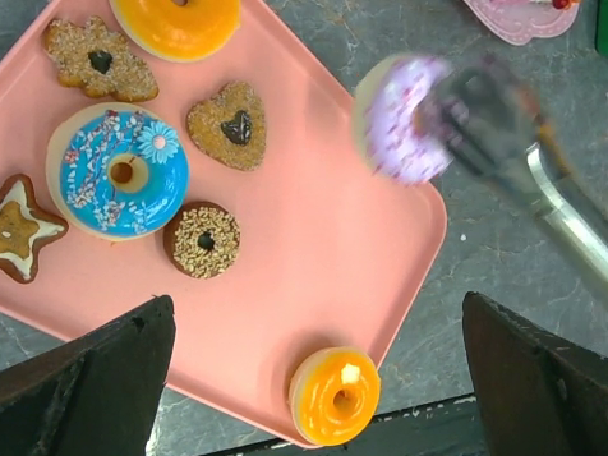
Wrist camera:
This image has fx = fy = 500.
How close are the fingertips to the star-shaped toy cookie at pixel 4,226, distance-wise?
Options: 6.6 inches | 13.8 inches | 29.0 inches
6.6 inches
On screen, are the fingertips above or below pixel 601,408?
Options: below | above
above
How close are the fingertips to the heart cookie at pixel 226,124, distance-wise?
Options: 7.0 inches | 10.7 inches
7.0 inches
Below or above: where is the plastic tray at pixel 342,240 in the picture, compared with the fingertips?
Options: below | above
above
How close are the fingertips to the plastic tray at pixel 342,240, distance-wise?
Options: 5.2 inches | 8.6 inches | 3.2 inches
8.6 inches
